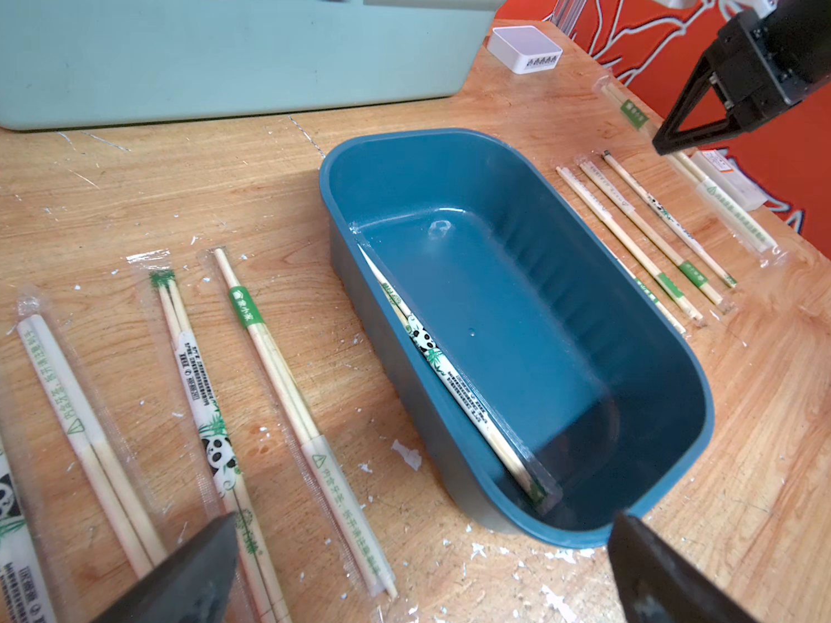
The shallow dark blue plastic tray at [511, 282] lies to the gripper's right.
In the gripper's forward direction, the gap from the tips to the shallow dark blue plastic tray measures 21.4 centimeters.
